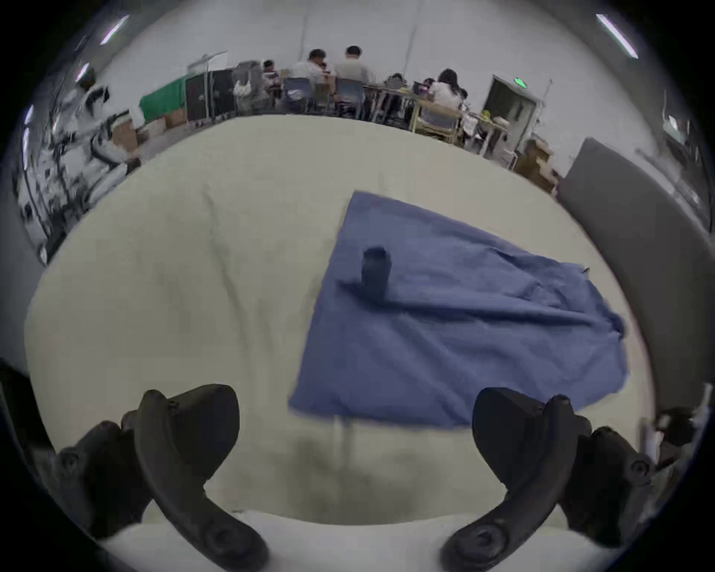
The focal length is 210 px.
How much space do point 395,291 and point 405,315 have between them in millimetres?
28

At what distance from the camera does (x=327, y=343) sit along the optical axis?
0.583ft

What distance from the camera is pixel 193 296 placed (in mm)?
182

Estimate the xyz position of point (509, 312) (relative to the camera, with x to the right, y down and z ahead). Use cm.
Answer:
(18.7, 3.2, 21.8)

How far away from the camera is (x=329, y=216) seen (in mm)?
286

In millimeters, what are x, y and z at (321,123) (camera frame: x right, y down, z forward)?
(-158, -711, 733)

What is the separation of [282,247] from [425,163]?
501 millimetres

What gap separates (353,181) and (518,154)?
641.8cm

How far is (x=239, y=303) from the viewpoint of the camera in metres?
0.187

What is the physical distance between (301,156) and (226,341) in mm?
446

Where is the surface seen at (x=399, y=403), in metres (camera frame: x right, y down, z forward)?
(0.033, 0.092, 0.151)

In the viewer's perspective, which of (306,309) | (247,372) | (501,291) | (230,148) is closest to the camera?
(247,372)

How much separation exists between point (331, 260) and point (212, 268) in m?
0.140

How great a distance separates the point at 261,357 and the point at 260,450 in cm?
7.7

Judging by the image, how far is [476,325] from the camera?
208 millimetres

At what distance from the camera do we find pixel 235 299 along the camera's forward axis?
18.9cm

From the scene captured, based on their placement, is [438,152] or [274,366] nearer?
[274,366]

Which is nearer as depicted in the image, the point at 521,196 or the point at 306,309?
the point at 306,309

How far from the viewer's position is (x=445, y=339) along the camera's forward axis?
0.636 feet

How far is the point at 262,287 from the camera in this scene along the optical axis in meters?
0.202

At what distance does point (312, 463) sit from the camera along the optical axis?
11.6 cm

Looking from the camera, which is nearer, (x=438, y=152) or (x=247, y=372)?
(x=247, y=372)

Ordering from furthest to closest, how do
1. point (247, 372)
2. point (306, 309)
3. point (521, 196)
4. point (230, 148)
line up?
point (521, 196)
point (230, 148)
point (306, 309)
point (247, 372)
